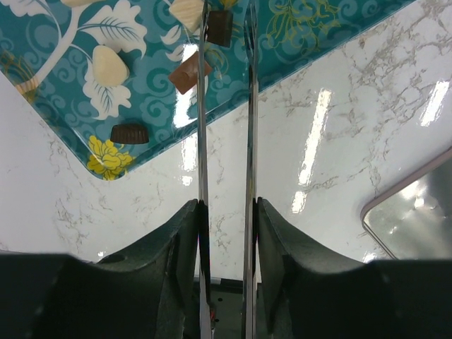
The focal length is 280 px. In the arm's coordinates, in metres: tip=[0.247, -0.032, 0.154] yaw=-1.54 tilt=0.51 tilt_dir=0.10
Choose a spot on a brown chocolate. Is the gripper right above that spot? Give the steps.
Brown chocolate: at (126, 133)
Spot straight below the gripper: (233, 137)
Gap right in the picture ~ -0.101 m
Gap up in the picture ~ 0.009 m
Picture right, in the arm's axes = (cos(yaw), sin(yaw)) = (cos(-1.54), sin(-1.54)) = (0.031, -1.000)
Picture up, in the arm's axes = (-sin(yaw), cos(yaw)) = (1.000, 0.031)
Move = gap right * picture right + gap up * picture up = -0.101 * (0.031, -1.000) + 0.009 * (1.000, 0.031) = (0.006, 0.101) m
Goal = tip + move = (0.247, -0.032) + (0.006, 0.101) = (0.253, 0.069) m
Distance to move = sqrt(0.006**2 + 0.101**2) = 0.101 m
Lined up (within 0.02 m)? 0.101 >= 0.02, so no
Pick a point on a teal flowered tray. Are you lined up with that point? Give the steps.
Teal flowered tray: at (49, 39)
Spot straight below the gripper: (233, 137)
Gap right in the picture ~ -0.166 m
Gap up in the picture ~ 0.093 m
Picture right, in the arm's axes = (cos(yaw), sin(yaw)) = (cos(-1.54), sin(-1.54)) = (0.031, -1.000)
Picture up, in the arm's axes = (-sin(yaw), cos(yaw)) = (1.000, 0.031)
Move = gap right * picture right + gap up * picture up = -0.166 * (0.031, -1.000) + 0.093 * (1.000, 0.031) = (0.088, 0.169) m
Goal = tip + move = (0.247, -0.032) + (0.088, 0.169) = (0.335, 0.137) m
Distance to move = sqrt(0.088**2 + 0.169**2) = 0.191 m
Lined up (within 0.02 m)? 0.191 >= 0.02, so no
